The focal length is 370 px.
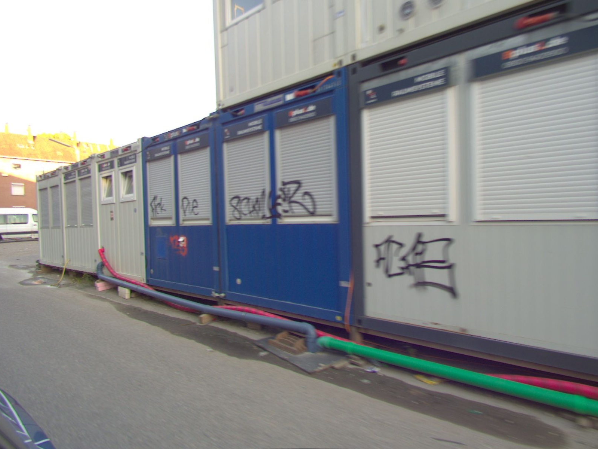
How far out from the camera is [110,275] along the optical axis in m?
8.41

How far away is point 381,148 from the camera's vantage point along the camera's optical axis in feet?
12.4

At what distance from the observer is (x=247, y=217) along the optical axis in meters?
5.28

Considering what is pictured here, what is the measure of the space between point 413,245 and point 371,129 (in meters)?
1.25

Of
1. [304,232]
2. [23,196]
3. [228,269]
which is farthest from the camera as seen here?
[23,196]

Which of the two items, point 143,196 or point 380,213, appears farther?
point 143,196

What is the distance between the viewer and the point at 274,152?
4833mm

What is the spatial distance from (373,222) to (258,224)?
179 centimetres

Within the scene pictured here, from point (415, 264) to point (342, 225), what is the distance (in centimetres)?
96

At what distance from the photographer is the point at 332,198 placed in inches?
168

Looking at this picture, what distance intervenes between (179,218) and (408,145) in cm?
427

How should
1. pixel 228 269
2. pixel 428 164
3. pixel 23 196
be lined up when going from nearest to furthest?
1. pixel 428 164
2. pixel 228 269
3. pixel 23 196

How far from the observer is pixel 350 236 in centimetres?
409

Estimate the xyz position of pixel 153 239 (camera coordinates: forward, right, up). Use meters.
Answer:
(7.06, -2.73, -0.27)

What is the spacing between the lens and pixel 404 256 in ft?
12.1

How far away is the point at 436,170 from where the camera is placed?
3413 millimetres

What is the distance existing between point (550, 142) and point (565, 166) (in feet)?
0.70

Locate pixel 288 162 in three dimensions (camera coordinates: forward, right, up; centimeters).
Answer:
(467, -13, 76)

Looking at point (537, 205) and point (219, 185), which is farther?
point (219, 185)

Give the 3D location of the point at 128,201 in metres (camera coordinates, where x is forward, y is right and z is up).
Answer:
(7.75, -3.50, 0.47)

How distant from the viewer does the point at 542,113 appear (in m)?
2.85

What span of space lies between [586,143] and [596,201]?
0.41 m

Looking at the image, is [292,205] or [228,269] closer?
[292,205]
